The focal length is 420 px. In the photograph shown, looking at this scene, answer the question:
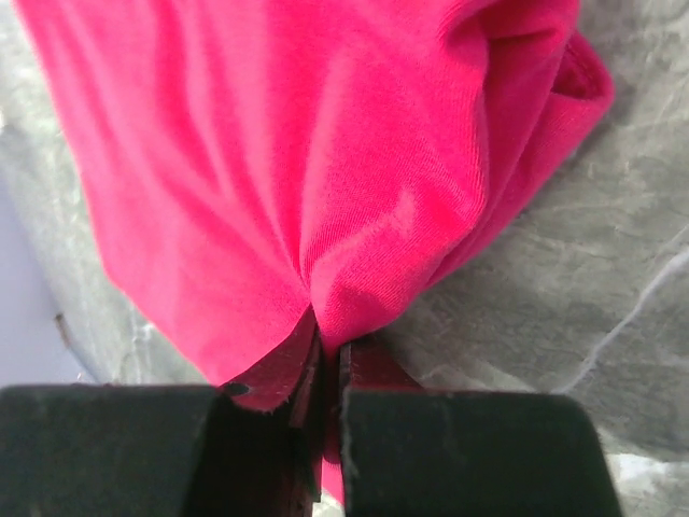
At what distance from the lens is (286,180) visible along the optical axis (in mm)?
126

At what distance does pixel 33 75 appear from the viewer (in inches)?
12.21

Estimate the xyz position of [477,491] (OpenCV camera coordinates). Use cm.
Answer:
(0.9, 1.6, 2.9)

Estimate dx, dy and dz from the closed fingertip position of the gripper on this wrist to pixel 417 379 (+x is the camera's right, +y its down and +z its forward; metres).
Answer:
(0.030, 0.029, 0.012)

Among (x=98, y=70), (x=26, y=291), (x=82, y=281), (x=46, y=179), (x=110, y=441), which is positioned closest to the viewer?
(x=110, y=441)

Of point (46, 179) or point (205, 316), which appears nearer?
point (205, 316)

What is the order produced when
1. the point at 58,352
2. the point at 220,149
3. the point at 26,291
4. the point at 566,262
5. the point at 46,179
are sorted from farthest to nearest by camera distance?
the point at 58,352 > the point at 26,291 > the point at 46,179 > the point at 220,149 > the point at 566,262

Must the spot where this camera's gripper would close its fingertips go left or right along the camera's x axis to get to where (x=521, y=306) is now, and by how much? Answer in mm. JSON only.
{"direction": "right", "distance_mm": 53}

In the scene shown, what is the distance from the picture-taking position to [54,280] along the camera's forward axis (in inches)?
24.78

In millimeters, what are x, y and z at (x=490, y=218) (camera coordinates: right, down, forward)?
(34, -9, 104)

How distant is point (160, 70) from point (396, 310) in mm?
113

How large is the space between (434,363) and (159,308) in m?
0.137

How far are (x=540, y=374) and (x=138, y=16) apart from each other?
17.1 cm

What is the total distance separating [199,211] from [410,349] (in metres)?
0.095

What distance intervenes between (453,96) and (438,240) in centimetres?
3.2

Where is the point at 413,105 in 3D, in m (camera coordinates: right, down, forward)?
(0.013, -0.033, 0.093)

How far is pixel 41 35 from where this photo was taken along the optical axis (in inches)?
6.74

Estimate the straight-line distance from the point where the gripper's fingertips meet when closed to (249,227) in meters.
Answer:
0.042

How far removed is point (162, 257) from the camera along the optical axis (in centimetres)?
18.9

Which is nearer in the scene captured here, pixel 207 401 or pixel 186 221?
pixel 207 401

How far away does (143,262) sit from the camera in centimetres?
20.1

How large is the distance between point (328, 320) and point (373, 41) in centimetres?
6.7

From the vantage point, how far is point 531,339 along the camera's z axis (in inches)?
4.75

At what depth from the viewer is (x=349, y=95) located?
0.102m

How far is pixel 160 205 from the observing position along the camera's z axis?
6.76 inches

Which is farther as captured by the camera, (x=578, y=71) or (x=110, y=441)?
(x=578, y=71)

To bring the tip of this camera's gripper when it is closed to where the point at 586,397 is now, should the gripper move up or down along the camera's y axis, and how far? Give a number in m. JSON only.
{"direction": "down", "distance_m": 0.021}
